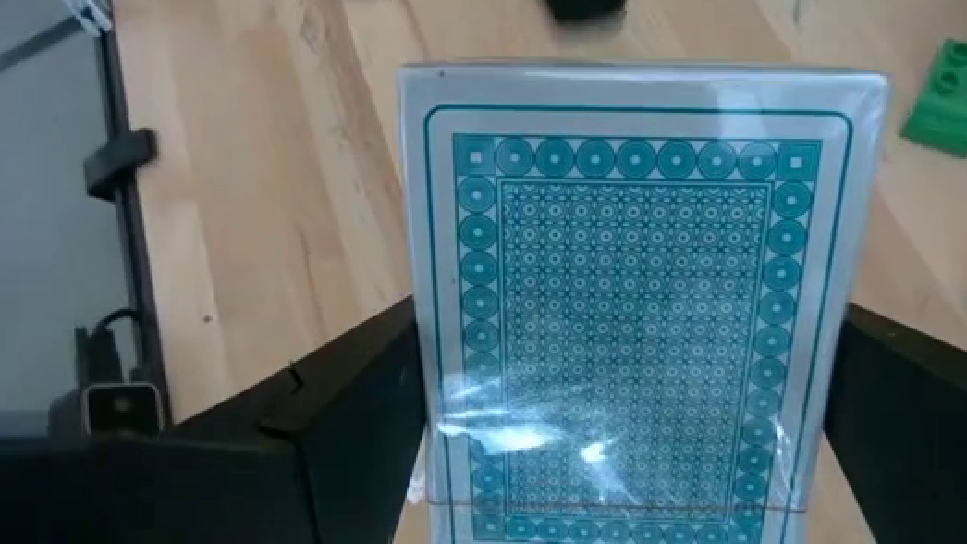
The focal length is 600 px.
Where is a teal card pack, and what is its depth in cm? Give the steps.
Position in the image: (638, 193)
Endpoints: (416, 303), (844, 303)
Span in pixels = 844 - 416 = 428 px
Actual span ~ 6.3 cm
Distance from the camera = focal length * actual span / span in pixels = 600 * 6.3 / 428 = 8.8 cm
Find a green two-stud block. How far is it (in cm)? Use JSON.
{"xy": [964, 93], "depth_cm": 27.9}
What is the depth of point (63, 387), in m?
0.383
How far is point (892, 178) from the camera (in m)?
0.294
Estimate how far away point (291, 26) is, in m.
0.419
